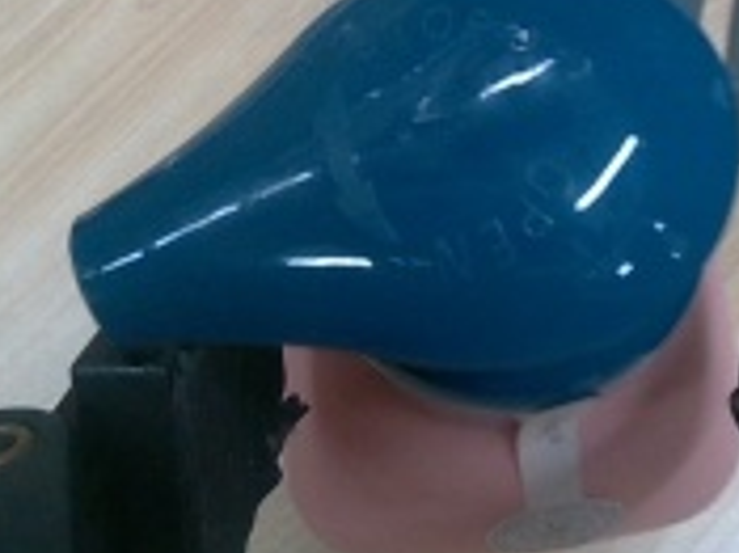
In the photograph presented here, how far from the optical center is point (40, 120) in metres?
0.235

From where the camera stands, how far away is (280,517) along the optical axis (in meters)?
0.205

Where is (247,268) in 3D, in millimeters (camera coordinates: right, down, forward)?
(-10, -1, 80)

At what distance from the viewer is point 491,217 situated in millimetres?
78

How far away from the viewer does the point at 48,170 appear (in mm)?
232

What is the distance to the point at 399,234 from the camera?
0.259ft

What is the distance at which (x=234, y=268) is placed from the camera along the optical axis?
0.263 ft

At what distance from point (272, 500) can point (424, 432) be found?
8.8 cm

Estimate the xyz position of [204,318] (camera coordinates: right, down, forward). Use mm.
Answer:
(-14, 4, 82)

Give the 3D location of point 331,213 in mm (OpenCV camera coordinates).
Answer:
(-3, -5, 79)

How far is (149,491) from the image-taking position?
80 millimetres

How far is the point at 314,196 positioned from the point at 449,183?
0.012m

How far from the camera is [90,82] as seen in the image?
0.774 feet

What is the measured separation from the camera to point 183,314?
0.082 metres
